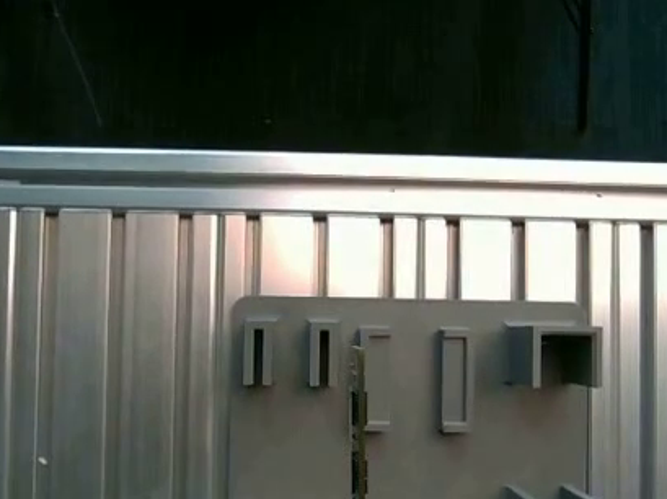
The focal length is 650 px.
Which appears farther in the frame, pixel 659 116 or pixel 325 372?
pixel 659 116

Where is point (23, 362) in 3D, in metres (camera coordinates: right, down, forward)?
(-0.179, 0.065, 0.363)

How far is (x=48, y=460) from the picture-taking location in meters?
0.357

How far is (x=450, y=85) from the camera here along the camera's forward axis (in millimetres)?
1225

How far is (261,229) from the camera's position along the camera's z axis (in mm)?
382

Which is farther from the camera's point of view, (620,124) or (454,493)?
(620,124)

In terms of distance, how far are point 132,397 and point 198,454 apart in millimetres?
50

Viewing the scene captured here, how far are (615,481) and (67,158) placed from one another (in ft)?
1.227

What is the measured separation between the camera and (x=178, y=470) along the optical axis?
14.22 inches

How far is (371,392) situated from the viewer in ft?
1.189

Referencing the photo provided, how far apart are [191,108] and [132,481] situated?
0.928m

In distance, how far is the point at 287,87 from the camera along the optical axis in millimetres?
1206

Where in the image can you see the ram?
(357, 434)

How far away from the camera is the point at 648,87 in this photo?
1.257 meters

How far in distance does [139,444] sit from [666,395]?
313mm

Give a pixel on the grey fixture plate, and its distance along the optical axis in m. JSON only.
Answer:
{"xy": [423, 468], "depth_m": 0.364}

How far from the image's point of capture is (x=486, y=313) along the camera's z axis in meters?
0.377

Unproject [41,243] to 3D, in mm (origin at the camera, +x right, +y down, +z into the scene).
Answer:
(-170, -3, 373)

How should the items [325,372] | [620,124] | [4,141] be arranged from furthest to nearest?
1. [620,124]
2. [4,141]
3. [325,372]
